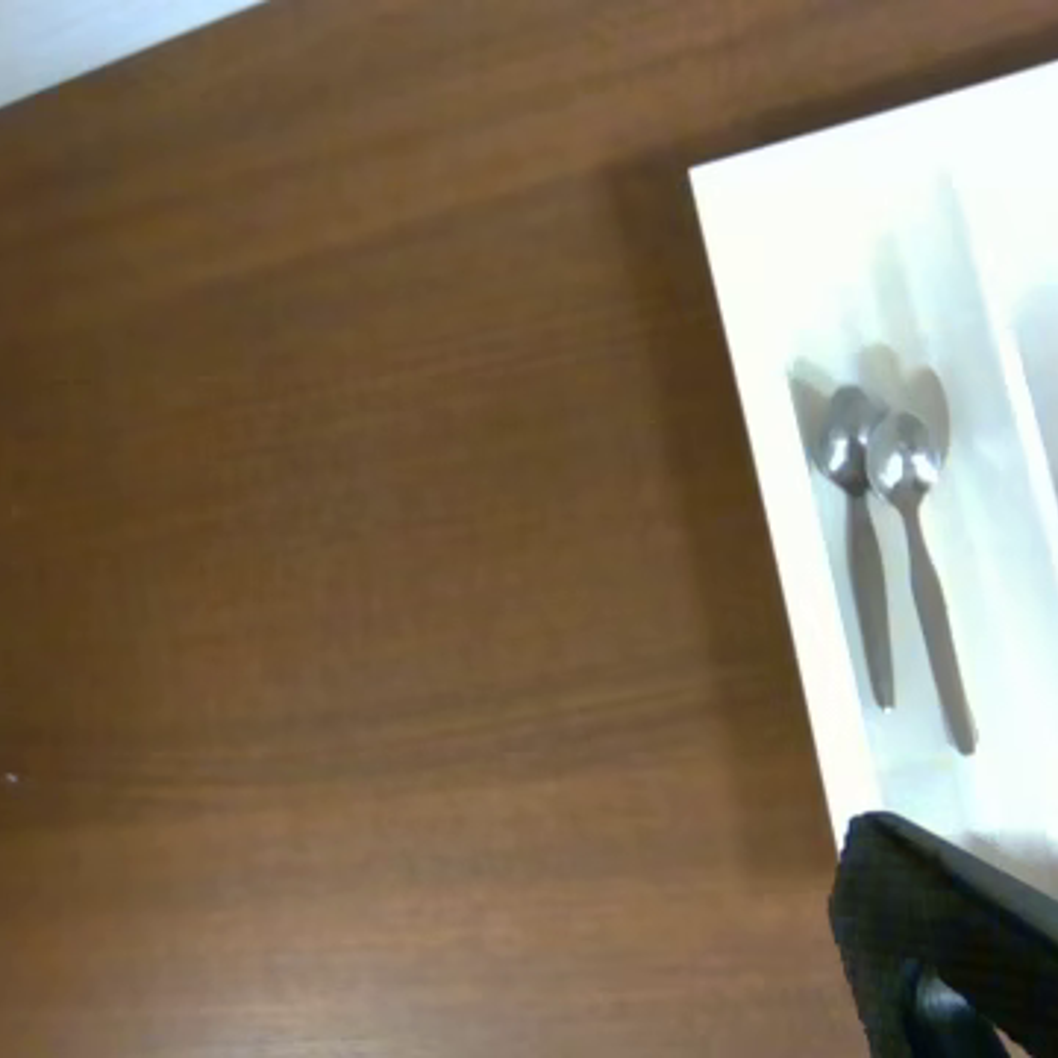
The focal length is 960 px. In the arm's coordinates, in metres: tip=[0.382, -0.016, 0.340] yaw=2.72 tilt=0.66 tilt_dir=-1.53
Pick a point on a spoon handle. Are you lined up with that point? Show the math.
Spoon handle: pixel (927, 589)
Going straight down, the gripper lands at: (642, 702)
Offset right in the image ≈ 0.114 m
Offset up in the image ≈ 0.048 m
Image right, in the arm's axes = (cos(yaw), sin(yaw)) = (cos(2.72), sin(2.72)) = (-0.912, 0.409)
Image up, in the arm's axes = (-sin(yaw), cos(yaw)) = (-0.409, -0.912)
Move = offset right × image right + offset up × image up = 0.114 × (-0.912, 0.409) + 0.048 × (-0.409, -0.912) = (-0.124, 0.003) m
Goal = tip + move = (0.382, -0.016) + (-0.124, 0.003) = (0.258, -0.013) m
Length of the move = √((-0.124)² + 0.003²) = 0.124 m
Lined up (within 0.02 m)? 0.124 ≥ 0.02, so no
